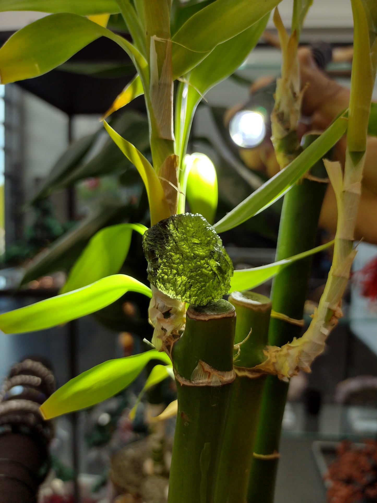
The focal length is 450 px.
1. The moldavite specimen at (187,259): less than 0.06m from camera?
no
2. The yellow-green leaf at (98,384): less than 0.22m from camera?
yes
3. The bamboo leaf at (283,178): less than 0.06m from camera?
no
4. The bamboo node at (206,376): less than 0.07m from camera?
no
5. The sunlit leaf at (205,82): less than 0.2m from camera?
yes
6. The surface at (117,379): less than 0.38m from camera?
yes
